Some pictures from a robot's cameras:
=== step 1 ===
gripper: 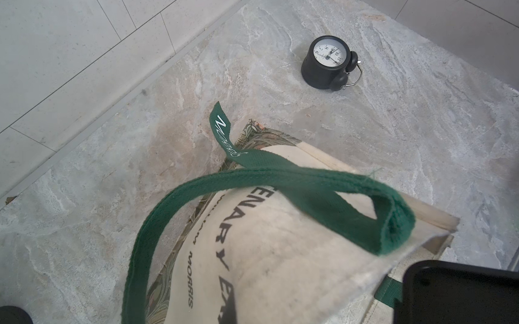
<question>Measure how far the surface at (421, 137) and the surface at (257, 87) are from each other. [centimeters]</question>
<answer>33.5</answer>
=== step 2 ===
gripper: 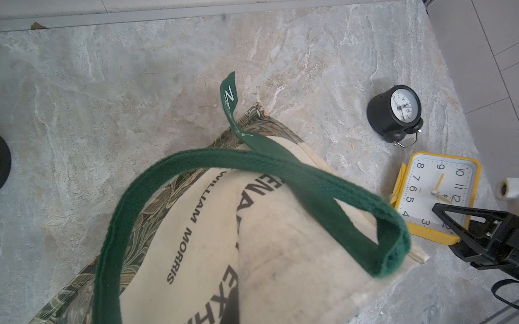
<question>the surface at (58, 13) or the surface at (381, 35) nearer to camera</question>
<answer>surface at (58, 13)</answer>
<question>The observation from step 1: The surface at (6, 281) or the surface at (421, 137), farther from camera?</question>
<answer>surface at (421, 137)</answer>
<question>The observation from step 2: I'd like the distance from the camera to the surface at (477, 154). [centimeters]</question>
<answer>53.6</answer>
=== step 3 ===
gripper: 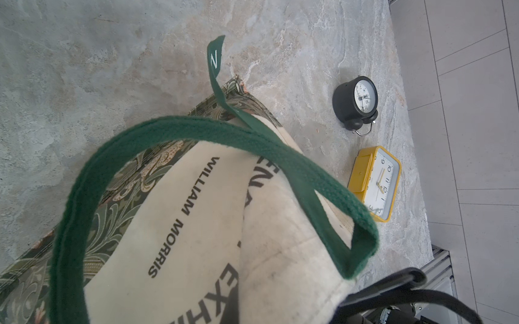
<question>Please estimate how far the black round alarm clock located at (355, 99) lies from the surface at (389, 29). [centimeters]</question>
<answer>30.4</answer>
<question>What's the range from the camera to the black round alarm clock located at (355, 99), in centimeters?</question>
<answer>44.7</answer>
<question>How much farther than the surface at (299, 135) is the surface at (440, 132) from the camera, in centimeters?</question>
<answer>16.2</answer>
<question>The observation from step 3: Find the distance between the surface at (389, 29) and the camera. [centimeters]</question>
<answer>60.1</answer>
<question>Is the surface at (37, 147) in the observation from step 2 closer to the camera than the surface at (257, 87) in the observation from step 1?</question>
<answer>Yes</answer>
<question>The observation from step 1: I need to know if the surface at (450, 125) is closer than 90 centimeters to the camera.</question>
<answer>Yes</answer>
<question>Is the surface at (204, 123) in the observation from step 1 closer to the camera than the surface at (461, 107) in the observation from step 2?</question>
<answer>Yes</answer>
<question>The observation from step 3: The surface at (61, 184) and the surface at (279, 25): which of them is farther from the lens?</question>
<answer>surface at (279, 25)</answer>
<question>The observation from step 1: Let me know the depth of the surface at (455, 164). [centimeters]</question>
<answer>40.9</answer>
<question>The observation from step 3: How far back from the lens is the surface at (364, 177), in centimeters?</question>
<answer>46.1</answer>
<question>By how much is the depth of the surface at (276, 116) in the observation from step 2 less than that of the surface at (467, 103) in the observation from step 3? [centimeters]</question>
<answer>15.0</answer>
